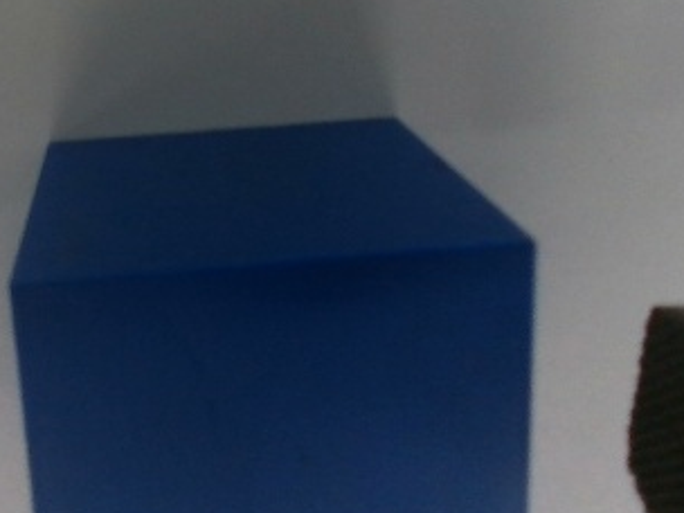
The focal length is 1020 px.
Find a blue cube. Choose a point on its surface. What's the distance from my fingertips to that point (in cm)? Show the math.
Where the fingertips would meet: pixel (229, 419), depth ≈ 11.9 cm
Blue cube: pixel (268, 338), depth ≈ 11.0 cm
Ahead = object depth - fingertip depth = 11.0 - 11.9 = -0.9 cm
Right of the fingertips ≈ 0.4 cm
Down from the fingertips ≈ -1.1 cm
Straight-line distance = √(ahead² + right² + down²) = √((-0.9)² + 0.4² + (-1.1)²) = 1.5 cm
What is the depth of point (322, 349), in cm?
11.1
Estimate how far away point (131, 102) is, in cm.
15.1
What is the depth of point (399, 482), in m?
0.117
